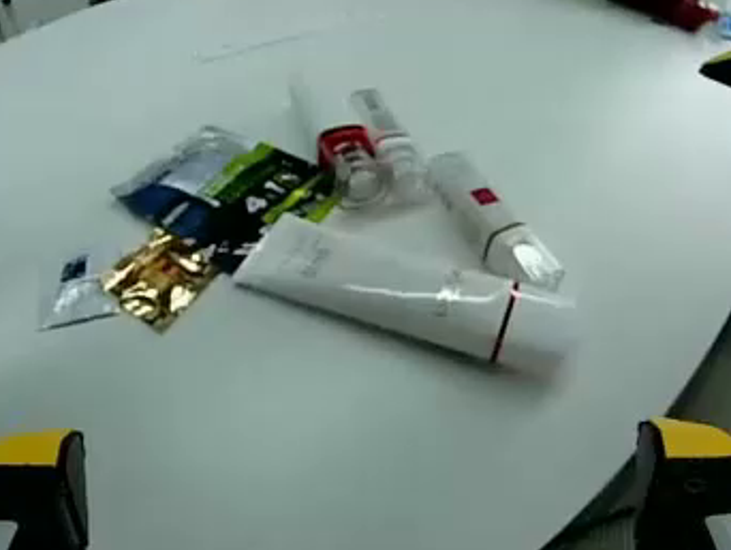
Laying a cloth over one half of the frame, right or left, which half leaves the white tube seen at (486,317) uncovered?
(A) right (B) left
B

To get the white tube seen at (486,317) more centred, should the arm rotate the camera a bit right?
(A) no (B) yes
B

